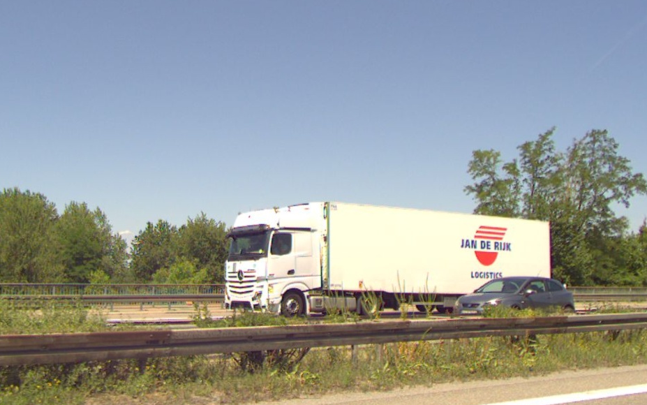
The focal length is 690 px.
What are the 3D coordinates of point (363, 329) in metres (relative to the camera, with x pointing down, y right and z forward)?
(1.71, 0.53, 9.80)

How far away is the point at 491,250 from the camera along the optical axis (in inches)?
1235

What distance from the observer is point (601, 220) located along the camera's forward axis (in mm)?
60416

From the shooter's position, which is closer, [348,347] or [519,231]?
[348,347]

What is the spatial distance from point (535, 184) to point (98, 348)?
5648 centimetres

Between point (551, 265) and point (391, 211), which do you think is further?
point (551, 265)

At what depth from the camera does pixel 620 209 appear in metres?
61.8

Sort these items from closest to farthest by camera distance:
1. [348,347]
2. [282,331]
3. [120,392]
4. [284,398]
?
[120,392] < [284,398] < [282,331] < [348,347]

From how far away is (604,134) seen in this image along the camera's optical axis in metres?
59.2

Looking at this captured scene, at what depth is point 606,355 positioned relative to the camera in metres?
12.1

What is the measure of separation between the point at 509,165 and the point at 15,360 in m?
58.8

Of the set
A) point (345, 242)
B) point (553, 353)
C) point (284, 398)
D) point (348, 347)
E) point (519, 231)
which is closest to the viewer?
point (284, 398)

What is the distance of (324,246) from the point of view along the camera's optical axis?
25.1m

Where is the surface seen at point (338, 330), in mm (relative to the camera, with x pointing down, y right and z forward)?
(1658, 184, 9376)

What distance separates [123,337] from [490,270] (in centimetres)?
2574

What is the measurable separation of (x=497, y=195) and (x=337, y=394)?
5394 cm

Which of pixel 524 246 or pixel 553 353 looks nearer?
pixel 553 353

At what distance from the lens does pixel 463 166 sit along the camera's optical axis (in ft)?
207

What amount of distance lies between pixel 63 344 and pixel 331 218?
1894cm

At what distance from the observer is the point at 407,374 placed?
30.4ft

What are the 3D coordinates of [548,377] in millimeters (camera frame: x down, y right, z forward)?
(2271, 2948, 9785)

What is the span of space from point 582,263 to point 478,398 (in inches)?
2077

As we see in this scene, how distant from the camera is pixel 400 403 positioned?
7342 mm
